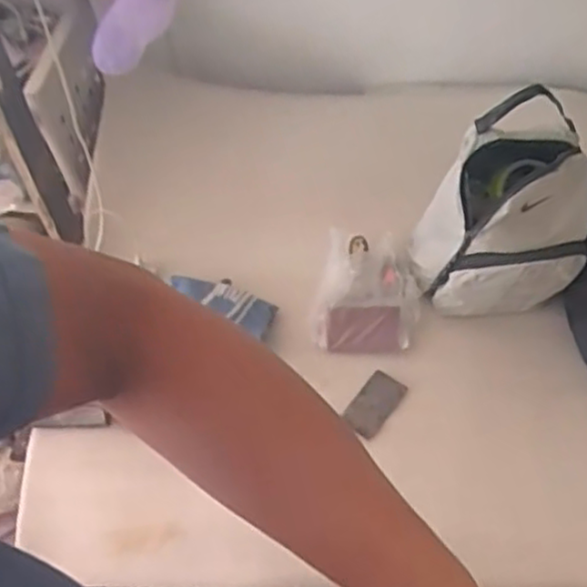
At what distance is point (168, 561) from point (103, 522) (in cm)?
10.5

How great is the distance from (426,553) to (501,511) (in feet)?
2.17

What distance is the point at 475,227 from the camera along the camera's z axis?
0.93m

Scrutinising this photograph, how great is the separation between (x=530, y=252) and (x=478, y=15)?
715 millimetres

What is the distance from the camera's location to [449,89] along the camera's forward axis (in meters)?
1.34

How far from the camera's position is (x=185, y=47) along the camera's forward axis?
1416mm

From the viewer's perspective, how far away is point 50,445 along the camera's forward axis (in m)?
1.04

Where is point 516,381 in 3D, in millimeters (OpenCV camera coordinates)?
(359, 143, 1062)

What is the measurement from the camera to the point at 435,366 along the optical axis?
1.08m

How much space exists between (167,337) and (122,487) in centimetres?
68.5

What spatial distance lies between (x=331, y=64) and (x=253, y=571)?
1.03 m

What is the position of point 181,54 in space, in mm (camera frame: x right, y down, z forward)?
(-206, -457, 1440)

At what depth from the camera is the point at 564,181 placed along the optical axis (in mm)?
886

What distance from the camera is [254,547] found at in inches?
37.82

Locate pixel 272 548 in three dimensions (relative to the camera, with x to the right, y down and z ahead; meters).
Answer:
(-0.026, 0.360, 0.955)

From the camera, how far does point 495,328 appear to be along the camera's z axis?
3.649ft

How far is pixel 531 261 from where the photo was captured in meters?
0.97

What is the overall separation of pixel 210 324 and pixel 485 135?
64.3cm
